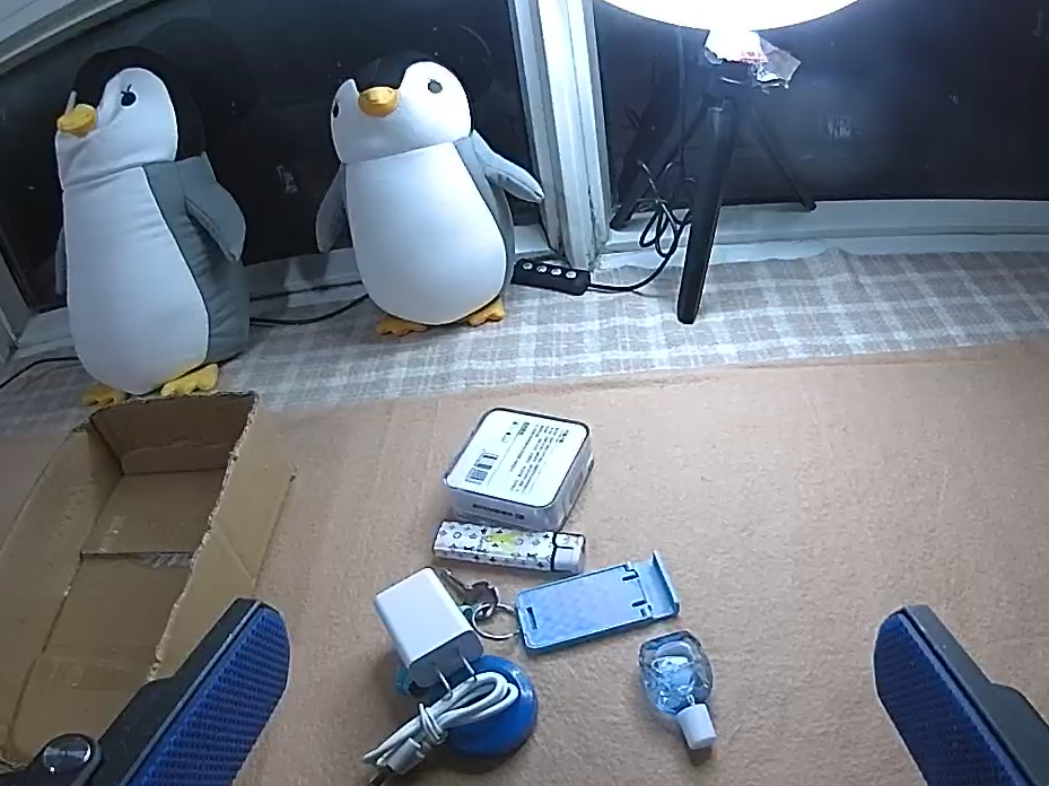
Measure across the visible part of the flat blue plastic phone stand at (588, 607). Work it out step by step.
True size ≈ 7.9 cm
Edge pixels: (520, 627), (670, 583)
Size in the image = √((670 - 520)² + (627 - 583)²) = 156 px
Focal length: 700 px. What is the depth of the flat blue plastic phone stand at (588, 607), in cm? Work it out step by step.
Distance = focal length × true size / size in the image = 700 × 7.9 / 156 = 35.4 cm
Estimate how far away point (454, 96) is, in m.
0.45
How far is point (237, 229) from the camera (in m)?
0.50
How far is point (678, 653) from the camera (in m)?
0.30
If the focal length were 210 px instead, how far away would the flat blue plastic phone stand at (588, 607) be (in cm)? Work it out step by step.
Distance = focal length × true size / size in the image = 210 × 7.9 / 156 = 10.6 cm
